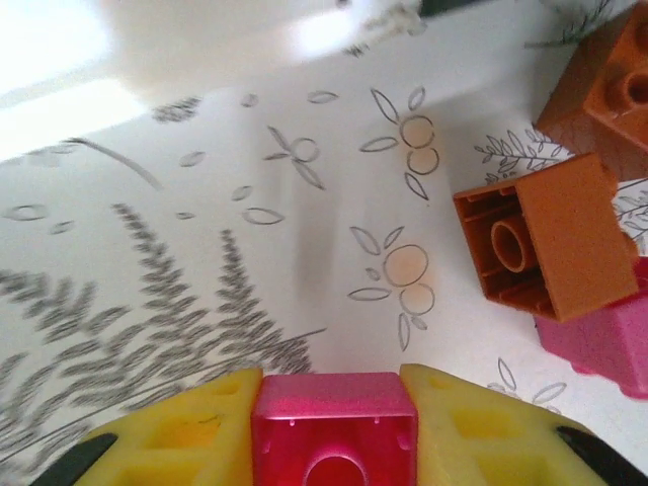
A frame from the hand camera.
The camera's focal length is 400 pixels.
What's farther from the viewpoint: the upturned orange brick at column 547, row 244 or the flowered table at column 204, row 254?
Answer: The flowered table
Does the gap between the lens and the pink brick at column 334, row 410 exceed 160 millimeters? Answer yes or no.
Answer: No
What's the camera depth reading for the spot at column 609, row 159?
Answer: 107 millimeters
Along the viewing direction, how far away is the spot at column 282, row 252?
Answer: 106 millimeters
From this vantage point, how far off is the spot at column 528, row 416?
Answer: 67 millimeters
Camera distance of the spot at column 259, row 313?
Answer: 106 millimeters
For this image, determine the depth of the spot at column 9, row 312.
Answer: 99 millimeters
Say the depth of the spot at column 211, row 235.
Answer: 104 millimeters
